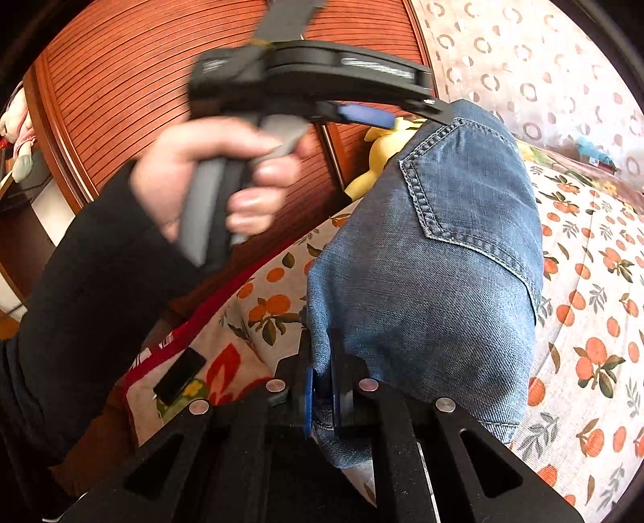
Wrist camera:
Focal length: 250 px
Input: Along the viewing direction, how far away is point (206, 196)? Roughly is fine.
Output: Approximately 14 cm
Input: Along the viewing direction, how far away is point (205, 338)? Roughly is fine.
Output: Approximately 53 cm
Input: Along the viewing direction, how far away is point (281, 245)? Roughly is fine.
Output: Approximately 79 cm
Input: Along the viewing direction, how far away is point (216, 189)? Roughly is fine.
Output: Approximately 14 cm
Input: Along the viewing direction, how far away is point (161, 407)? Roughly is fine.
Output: Approximately 42 cm
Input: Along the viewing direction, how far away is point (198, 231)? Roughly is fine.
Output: Approximately 14 cm
